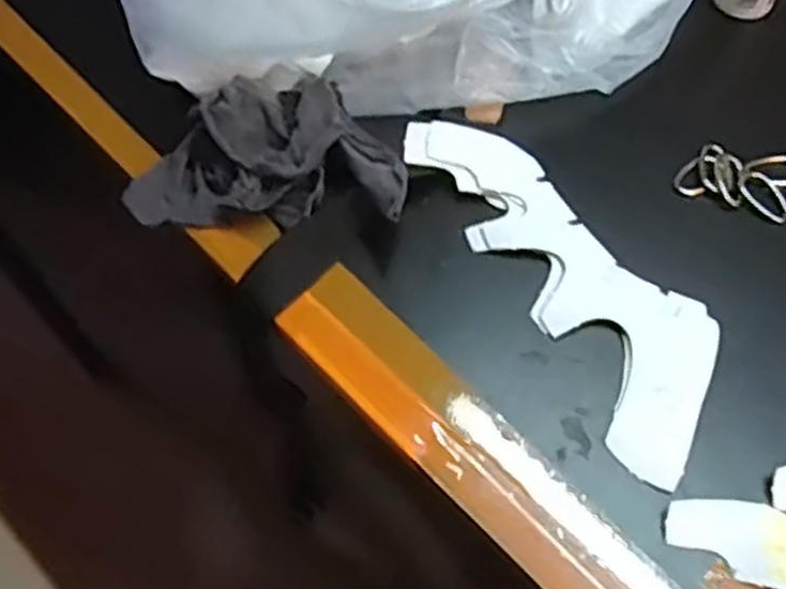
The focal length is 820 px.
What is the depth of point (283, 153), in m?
0.42
